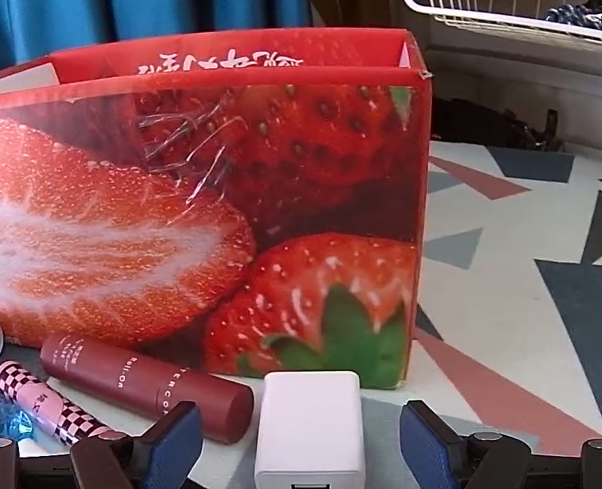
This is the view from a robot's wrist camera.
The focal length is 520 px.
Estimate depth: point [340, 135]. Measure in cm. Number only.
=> 16.6
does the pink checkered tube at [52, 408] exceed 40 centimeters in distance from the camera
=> No.
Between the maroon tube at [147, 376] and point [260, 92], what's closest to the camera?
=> point [260, 92]
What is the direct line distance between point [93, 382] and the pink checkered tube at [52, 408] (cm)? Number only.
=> 2.1
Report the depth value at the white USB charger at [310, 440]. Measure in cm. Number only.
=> 16.2
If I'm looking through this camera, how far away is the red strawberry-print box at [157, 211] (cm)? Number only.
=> 19.0
